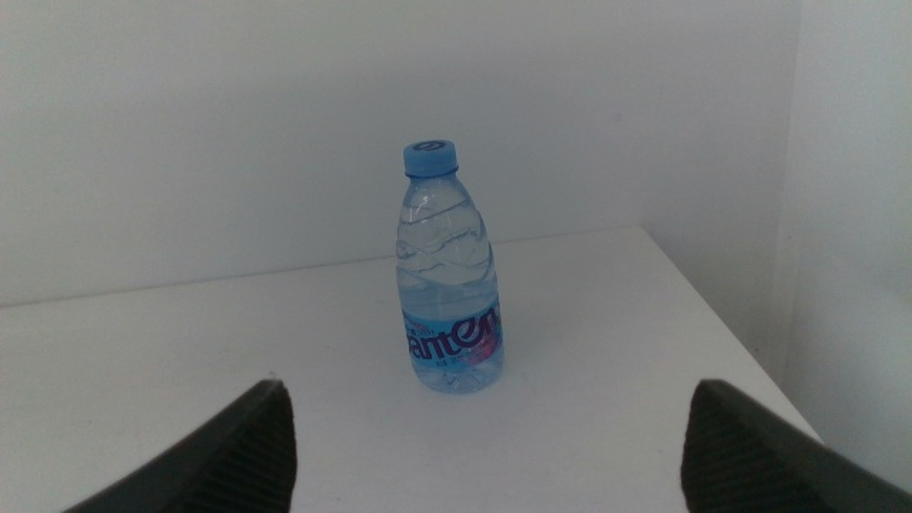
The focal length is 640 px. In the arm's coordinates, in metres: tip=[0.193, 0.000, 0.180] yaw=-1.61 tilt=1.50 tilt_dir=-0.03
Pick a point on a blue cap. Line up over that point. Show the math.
Blue cap: at (429, 156)
Spot straight below the gripper: below the image
Gap right in the image ≈ -0.026 m
Gap up in the image ≈ 0.269 m
Image right, in the arm's axes = (cos(yaw), sin(yaw)) = (cos(-1.61), sin(-1.61)) = (-0.039, -0.999)
Image up, in the arm's axes = (-sin(yaw), cos(yaw)) = (0.999, -0.039)
Move = gap right × image right + gap up × image up = -0.026 × (-0.039, -0.999) + 0.269 × (0.999, -0.039) = (0.270, 0.015) m
New position = tip + move = (0.193, 0.000) + (0.270, 0.015) = (0.463, 0.015) m
Distance to move = √(0.270² + 0.015²) = 0.270 m
Lined up before moving (within 0.02 m)? 0.270 ≥ 0.02, so no
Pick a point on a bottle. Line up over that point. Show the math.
Bottle: at (445, 270)
Spot straight below the gripper: below the image
Gap right in the image ≈ -0.022 m
Gap up in the image ≈ 0.260 m
Image right, in the arm's axes = (cos(yaw), sin(yaw)) = (cos(-1.61), sin(-1.61)) = (-0.039, -0.999)
Image up, in the arm's axes = (-sin(yaw), cos(yaw)) = (0.999, -0.039)
Move = gap right × image right + gap up × image up = -0.022 × (-0.039, -0.999) + 0.260 × (0.999, -0.039) = (0.261, 0.012) m
New position = tip + move = (0.193, 0.000) + (0.261, 0.012) = (0.454, 0.012) m
Distance to move = √(0.261² + 0.012²) = 0.261 m
Lined up before moving (within 0.02 m)? 0.261 ≥ 0.02, so no
